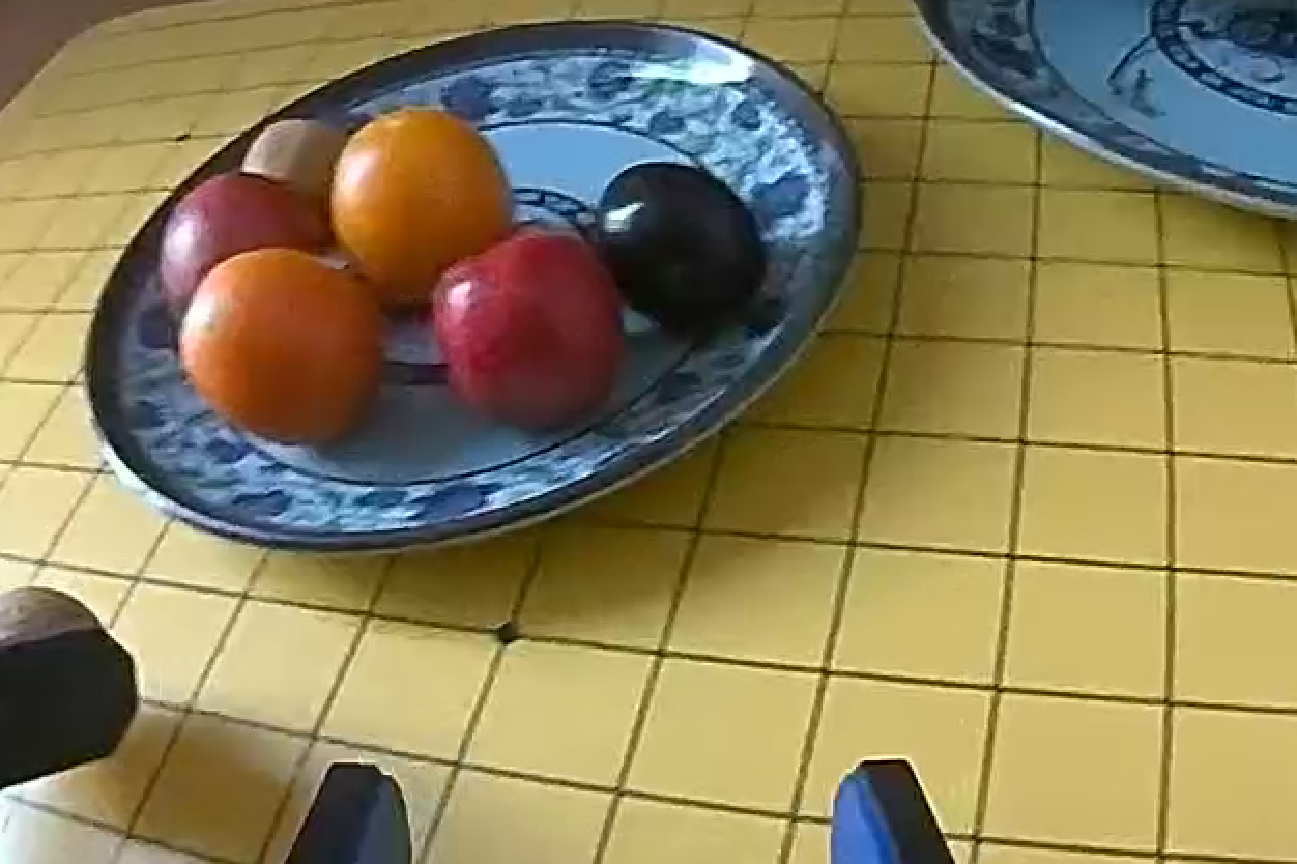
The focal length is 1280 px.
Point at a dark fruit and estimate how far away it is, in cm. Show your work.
Pixel: (676, 231)
Endpoints: (636, 166), (724, 321)
Apparent size = sqrt((724 - 636)^2 + (321 - 166)^2) = 178 px
Physical size: about 2.9 cm
Distance from the camera = focal length * physical size / apparent size = 1280 * 2.9 / 178 = 20.9 cm
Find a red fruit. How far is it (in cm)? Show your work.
Pixel: (525, 315)
Endpoints: (489, 248), (576, 422)
Apparent size = sqrt((576 - 489)^2 + (422 - 248)^2) = 195 px
Physical size: about 3.0 cm
Distance from the camera = focal length * physical size / apparent size = 1280 * 3.0 / 195 = 19.7 cm
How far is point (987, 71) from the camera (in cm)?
23.4
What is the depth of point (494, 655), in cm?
18.4
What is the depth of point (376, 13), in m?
0.339
